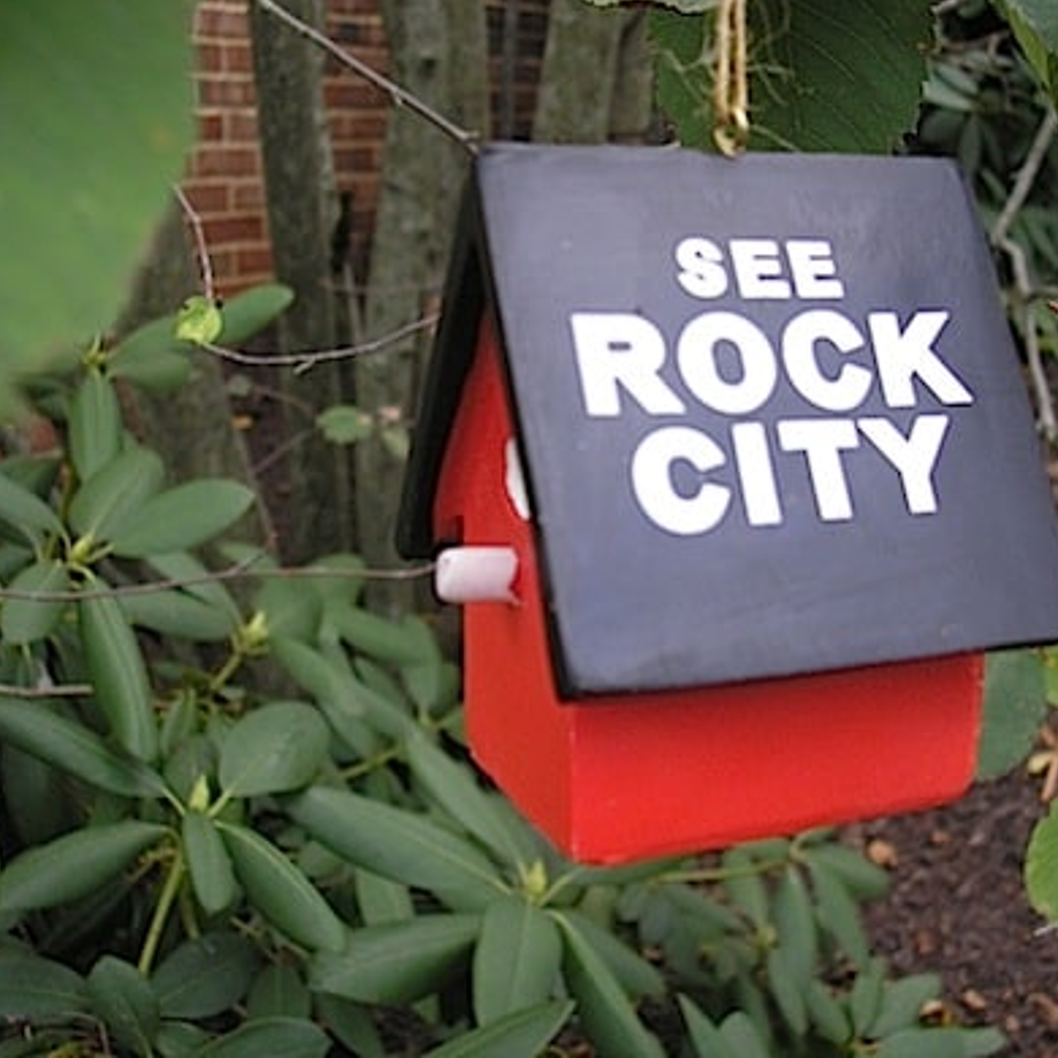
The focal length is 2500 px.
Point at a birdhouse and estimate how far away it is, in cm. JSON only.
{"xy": [725, 489], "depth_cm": 56.8}
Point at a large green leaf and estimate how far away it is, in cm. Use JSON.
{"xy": [817, 52], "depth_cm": 61.8}
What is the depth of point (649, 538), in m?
0.56
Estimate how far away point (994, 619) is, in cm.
59.0
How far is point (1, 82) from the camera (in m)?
0.35
